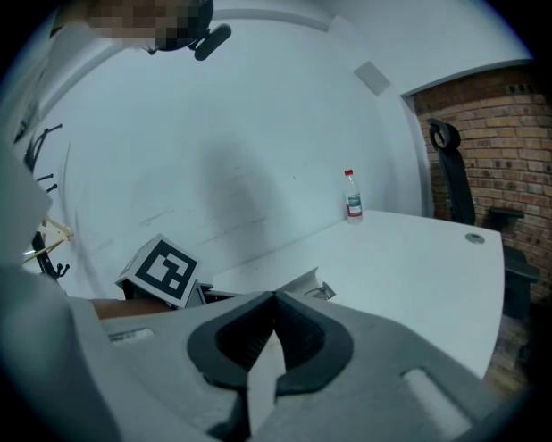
Input: distance from camera to the surface at column 385, row 178? (Unit: cm)
Output: 70.7
Input: camera to the surface at column 209, row 251 distance pls
(Unit: cm)
Output: 46.9
Input: What's the z-distance of the surface at column 235, row 181 from the camera? (Unit: cm)
Output: 46.9
Input: Work out how far the surface at column 221, row 284 is from the camera's viewpoint. (Unit: cm)
Output: 41.4
